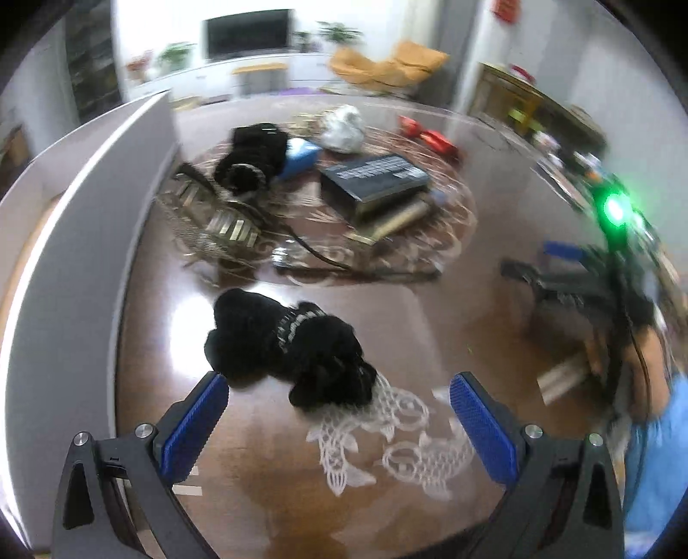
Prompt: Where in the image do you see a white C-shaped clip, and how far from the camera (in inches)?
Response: I can't spot any white C-shaped clip.

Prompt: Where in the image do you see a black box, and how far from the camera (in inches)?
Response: 374,183, 8.1 in

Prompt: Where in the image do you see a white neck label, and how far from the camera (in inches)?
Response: The camera can't see the white neck label from here.

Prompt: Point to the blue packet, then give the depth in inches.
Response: 301,157, 9.3 in

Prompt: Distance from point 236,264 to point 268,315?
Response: 2.6 in

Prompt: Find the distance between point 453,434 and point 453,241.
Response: 6.4 in

